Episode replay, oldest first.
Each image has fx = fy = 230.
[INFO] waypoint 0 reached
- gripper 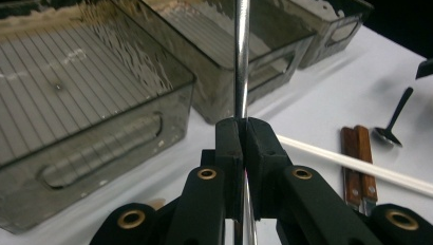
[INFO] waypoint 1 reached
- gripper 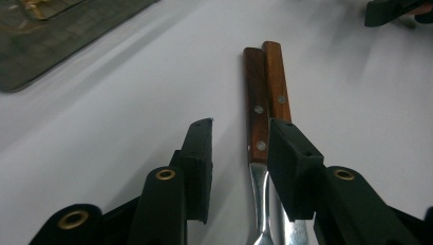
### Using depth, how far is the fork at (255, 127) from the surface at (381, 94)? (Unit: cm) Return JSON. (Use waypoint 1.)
{"answer_cm": 13.5}

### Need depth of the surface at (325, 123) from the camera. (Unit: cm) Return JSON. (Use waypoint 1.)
{"answer_cm": 17.3}

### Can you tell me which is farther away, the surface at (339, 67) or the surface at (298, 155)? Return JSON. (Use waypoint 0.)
{"answer": "surface at (339, 67)"}

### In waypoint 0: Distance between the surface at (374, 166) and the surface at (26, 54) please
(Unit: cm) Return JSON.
{"answer_cm": 40.8}

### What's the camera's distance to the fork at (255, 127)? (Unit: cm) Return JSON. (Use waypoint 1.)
{"answer_cm": 14.8}

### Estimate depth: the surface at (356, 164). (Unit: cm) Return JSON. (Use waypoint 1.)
{"answer_cm": 15.9}

